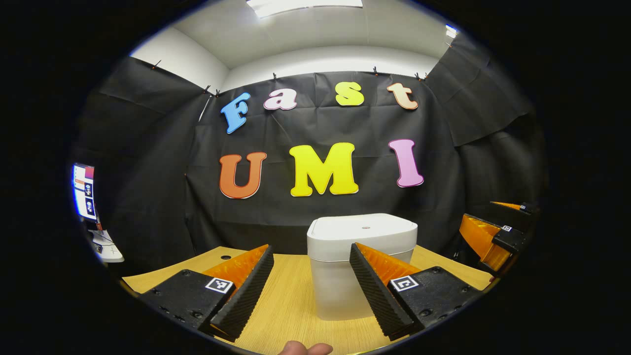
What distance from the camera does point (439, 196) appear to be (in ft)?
2.169

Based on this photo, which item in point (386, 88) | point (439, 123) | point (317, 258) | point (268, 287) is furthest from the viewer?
point (386, 88)

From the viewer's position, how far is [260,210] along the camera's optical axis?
79.2 centimetres

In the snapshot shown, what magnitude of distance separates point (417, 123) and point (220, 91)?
1639mm

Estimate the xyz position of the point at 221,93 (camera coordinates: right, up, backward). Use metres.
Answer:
(-0.795, 0.855, -0.985)

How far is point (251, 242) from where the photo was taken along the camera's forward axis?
76.5 centimetres

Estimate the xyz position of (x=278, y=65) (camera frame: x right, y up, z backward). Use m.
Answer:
(-0.352, 1.299, -1.130)

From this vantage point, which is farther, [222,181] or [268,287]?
[222,181]

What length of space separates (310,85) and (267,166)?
0.740 meters

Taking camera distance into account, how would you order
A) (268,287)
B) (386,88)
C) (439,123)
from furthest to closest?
(386,88) → (439,123) → (268,287)

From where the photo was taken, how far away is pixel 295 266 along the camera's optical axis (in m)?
0.575

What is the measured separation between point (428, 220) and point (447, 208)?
13.7 centimetres

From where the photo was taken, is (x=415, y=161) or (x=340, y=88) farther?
(x=340, y=88)

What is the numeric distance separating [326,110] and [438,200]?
2.965ft

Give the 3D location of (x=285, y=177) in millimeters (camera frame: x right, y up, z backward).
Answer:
(-154, 24, -837)

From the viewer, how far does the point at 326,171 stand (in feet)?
2.720

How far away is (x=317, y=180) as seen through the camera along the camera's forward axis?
2.702 feet

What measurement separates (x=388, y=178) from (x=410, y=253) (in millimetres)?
637

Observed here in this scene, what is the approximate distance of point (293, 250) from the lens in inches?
29.07

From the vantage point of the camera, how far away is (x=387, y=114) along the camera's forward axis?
83.8 cm

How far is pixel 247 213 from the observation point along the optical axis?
79.2 cm

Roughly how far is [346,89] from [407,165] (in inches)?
28.42

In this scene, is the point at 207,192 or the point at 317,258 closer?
the point at 317,258
